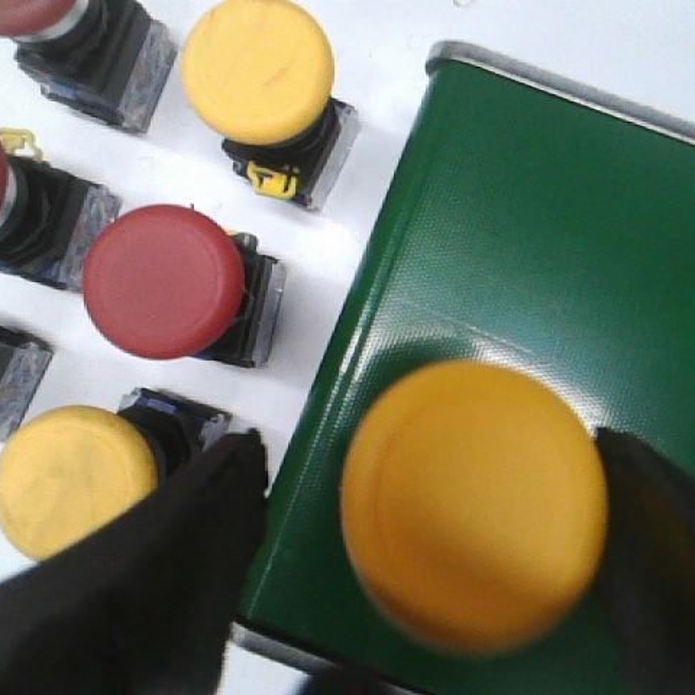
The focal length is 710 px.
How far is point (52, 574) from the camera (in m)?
0.074
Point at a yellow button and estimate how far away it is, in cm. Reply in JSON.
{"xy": [76, 466], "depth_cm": 16.8}
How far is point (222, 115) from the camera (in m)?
0.178
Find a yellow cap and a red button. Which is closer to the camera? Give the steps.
Yellow cap: at (475, 478), depth ≈ 11.2 cm
Red button: at (162, 268), depth ≈ 17.1 cm
Depths: 11.2 < 17.1
Closer: yellow cap
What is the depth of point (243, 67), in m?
0.178
